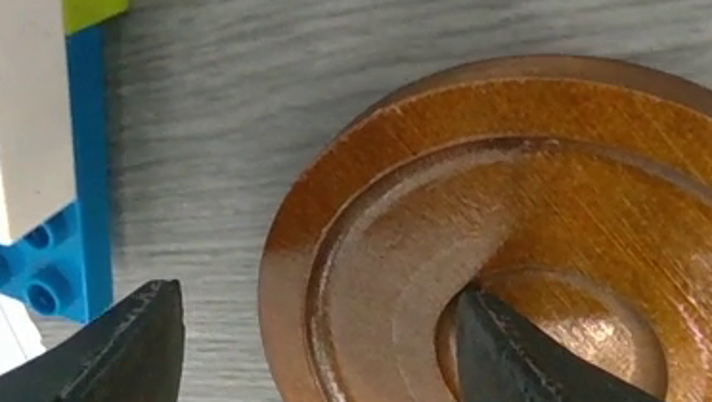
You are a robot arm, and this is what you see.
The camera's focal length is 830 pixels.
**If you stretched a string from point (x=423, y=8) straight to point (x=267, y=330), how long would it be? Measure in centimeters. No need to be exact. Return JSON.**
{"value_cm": 7}

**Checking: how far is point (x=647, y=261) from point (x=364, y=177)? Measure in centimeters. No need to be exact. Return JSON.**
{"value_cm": 5}

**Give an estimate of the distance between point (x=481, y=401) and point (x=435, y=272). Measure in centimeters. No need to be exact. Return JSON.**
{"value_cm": 3}

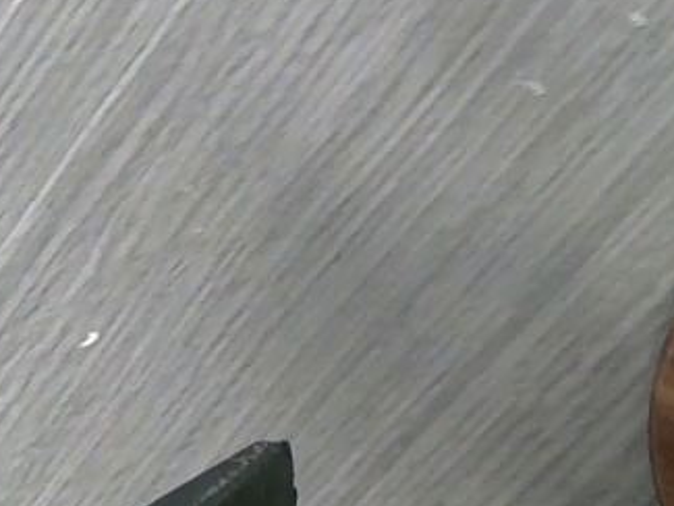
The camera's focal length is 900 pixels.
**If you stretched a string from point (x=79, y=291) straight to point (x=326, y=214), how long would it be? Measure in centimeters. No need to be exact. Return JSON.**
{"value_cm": 6}

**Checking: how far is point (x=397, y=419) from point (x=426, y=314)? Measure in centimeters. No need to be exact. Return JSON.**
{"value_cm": 2}

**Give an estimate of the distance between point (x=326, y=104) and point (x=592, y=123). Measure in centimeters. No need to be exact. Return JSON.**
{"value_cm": 5}

